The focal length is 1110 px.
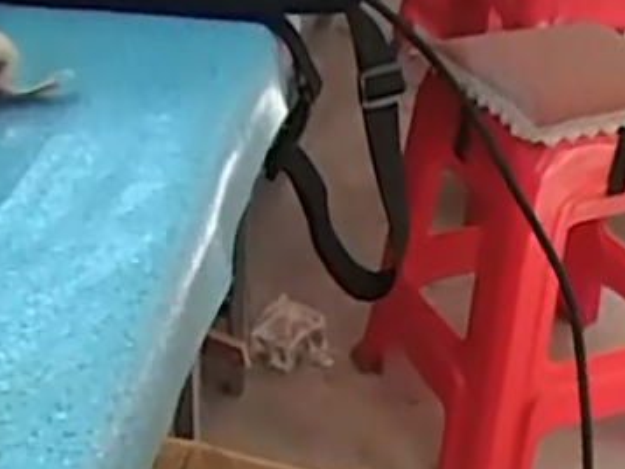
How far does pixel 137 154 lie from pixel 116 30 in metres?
0.158

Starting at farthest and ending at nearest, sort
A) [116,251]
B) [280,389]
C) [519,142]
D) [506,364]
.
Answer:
[280,389]
[506,364]
[519,142]
[116,251]

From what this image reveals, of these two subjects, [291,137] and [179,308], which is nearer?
[179,308]

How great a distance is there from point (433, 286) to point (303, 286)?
0.192 m

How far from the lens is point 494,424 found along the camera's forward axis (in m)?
1.353

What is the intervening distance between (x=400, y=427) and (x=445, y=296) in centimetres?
23.0

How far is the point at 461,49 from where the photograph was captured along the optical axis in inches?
52.04

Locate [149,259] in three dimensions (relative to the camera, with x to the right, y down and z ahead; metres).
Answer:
(-0.053, 0.008, 0.369)

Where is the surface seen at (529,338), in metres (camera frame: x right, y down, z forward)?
(0.256, 0.123, 1.308)

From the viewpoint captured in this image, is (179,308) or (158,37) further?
(158,37)

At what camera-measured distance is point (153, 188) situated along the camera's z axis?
41.7 cm

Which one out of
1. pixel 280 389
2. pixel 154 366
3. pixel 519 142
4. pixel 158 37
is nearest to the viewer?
pixel 154 366

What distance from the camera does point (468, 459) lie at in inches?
53.95

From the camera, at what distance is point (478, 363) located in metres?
1.359

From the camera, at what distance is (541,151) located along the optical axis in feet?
3.963

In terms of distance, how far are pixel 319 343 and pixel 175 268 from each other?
124.8 cm

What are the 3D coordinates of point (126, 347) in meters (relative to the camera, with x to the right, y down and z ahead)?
(-0.054, 0.033, 0.329)

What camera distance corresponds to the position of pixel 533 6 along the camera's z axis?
171.5cm

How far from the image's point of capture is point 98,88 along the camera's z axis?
1.629 feet

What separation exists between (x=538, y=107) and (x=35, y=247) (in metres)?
0.938

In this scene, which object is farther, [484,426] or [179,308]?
[484,426]

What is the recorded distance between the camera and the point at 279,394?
155.0 cm

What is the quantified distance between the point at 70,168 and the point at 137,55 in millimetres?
135
